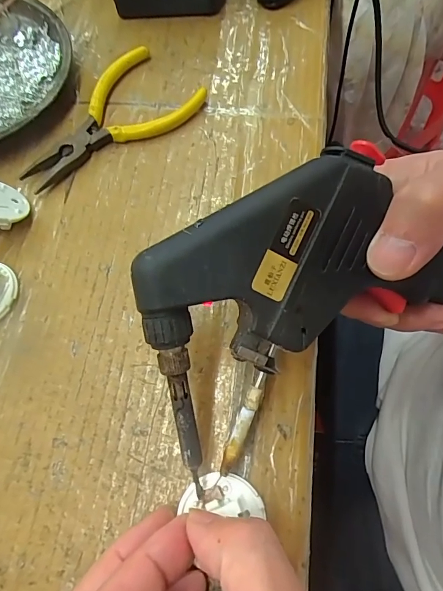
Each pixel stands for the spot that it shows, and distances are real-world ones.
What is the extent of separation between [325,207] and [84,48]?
240mm

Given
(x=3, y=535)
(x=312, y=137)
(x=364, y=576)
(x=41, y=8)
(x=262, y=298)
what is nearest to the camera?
(x=262, y=298)

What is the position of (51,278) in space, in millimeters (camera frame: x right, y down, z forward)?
(-97, -10, 222)

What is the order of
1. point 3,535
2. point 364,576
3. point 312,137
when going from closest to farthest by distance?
1. point 3,535
2. point 312,137
3. point 364,576

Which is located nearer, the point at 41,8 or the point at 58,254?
the point at 58,254

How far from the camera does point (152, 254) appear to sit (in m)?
0.14

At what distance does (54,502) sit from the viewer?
182 mm

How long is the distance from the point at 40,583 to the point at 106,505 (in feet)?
0.13

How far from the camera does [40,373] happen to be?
203 millimetres

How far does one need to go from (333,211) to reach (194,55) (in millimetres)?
186

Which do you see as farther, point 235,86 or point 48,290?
point 235,86

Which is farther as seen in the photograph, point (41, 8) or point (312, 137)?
point (41, 8)

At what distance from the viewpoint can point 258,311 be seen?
155 mm

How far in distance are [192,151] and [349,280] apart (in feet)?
0.46

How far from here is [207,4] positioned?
276 mm

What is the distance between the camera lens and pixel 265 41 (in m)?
0.27

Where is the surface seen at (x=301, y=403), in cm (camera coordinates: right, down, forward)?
(3.9, 5.3, 19.1)

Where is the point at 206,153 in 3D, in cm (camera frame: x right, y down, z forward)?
(-0.9, -8.9, 24.4)

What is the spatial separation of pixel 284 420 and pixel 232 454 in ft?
0.11

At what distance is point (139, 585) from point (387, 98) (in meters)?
0.74

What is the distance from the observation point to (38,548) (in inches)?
6.90

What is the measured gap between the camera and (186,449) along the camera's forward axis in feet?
0.53

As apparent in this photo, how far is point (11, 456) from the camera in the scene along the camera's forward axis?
19.0 cm
